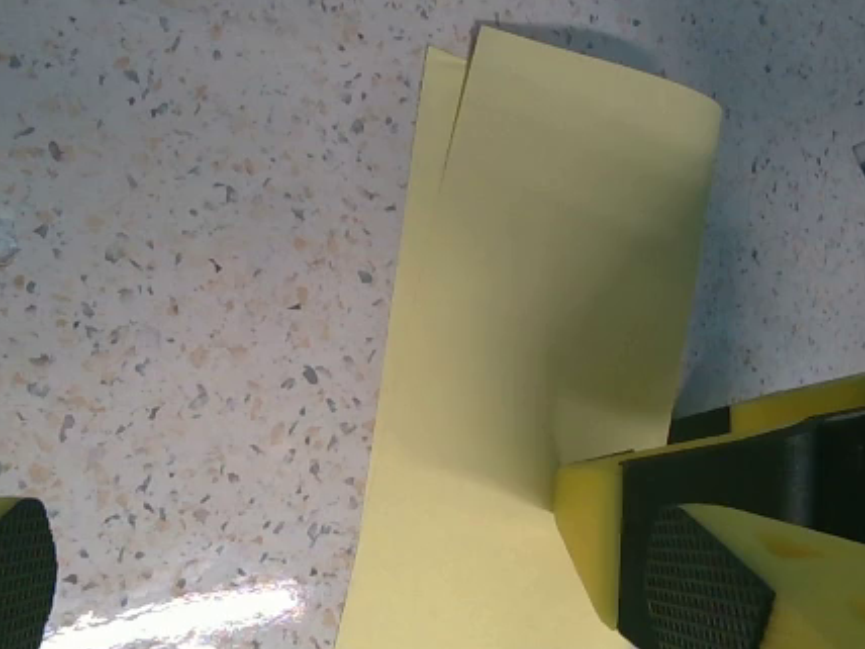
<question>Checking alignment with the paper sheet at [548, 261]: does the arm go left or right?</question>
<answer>The answer is right.</answer>
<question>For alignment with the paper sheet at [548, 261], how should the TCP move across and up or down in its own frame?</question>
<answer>Move 55 mm right and 30 mm down.</answer>
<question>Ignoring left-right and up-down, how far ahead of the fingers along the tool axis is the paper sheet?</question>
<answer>127 mm forward.</answer>
